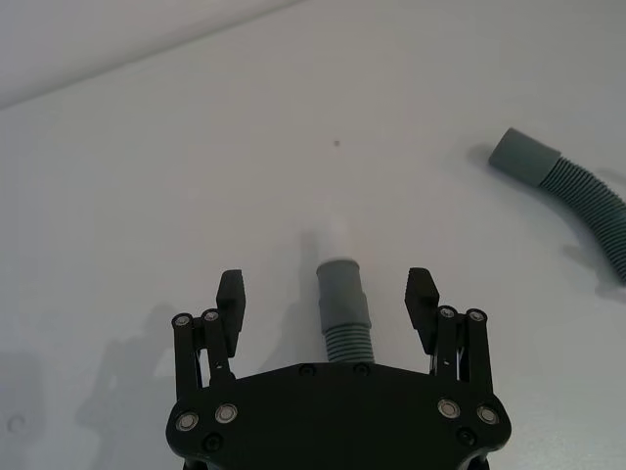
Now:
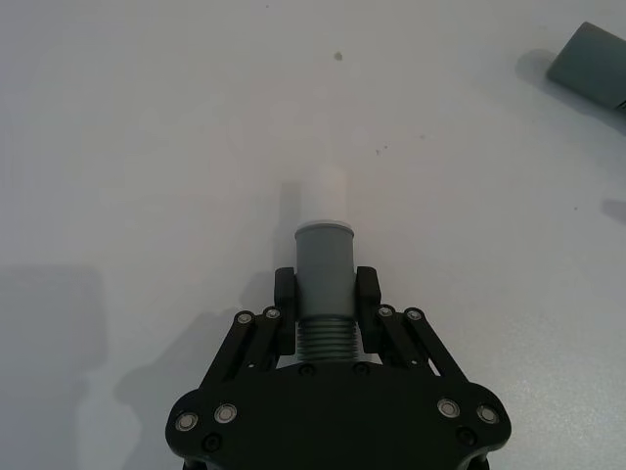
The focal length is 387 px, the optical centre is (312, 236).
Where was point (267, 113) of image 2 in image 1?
[284, 184]
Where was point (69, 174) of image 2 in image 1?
[141, 223]
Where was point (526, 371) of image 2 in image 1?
hidden
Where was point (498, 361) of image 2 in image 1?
hidden
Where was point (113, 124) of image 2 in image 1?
[173, 189]
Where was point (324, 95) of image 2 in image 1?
[325, 172]
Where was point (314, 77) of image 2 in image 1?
[318, 160]
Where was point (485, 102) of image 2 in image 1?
[444, 179]
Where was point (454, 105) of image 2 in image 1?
[421, 181]
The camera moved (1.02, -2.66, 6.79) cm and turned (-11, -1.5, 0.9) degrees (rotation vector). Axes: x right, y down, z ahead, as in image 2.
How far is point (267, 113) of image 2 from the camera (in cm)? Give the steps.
In image 1: (284, 184)
Lens distortion: small
Corrected for the turn = (284, 184) rotated by (11, 1.5, -0.9) degrees = (292, 106)
Disparity in x = 292 - 267 = 25 px
Pixels from centre = 292 - 312 = -20 px
Depth = (focal length * move right - pixels from centre * move ahead) / disparity = (387 * 1.02 - (-20) * 6.79) / 25 = (394.74 - (-135.8)) / 25 = 530.54 / 25 = 21.2 cm
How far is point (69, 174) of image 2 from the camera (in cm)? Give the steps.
In image 1: (141, 223)
Lens distortion: small
Corrected for the turn = (141, 223) rotated by (11, 1.5, -0.9) degrees = (148, 150)
Disparity in x = 148 - 69 = 79 px
Pixels from centre = 148 - 312 = -164 px
Depth = (focal length * move right - pixels from centre * move ahead) / disparity = (387 * 1.02 - (-164) * 6.79) / 79 = (394.74 - (-1113.56)) / 79 = 1508.3 / 79 = 19.1 cm
